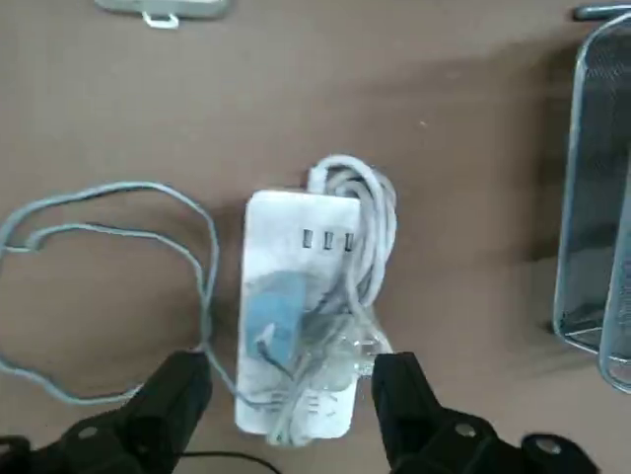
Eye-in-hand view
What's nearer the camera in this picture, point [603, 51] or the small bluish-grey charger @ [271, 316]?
the small bluish-grey charger @ [271, 316]
